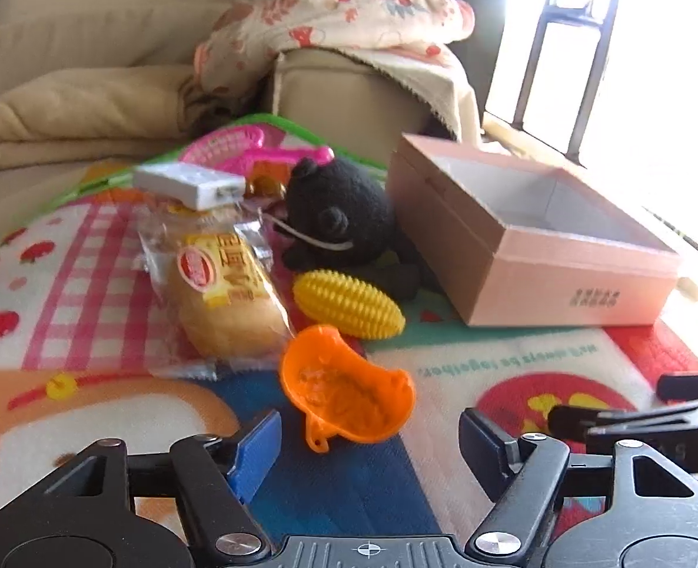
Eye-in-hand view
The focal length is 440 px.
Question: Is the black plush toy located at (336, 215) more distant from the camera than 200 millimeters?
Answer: Yes

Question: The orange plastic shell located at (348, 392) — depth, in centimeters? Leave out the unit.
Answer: 19.5

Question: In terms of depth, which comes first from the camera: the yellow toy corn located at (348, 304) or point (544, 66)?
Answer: yellow toy corn located at (348, 304)

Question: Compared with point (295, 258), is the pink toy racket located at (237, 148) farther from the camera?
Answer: Yes

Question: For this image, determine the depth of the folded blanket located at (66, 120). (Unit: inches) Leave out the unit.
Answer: 21.6

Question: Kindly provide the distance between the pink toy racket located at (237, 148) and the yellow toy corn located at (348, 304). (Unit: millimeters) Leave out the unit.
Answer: 205

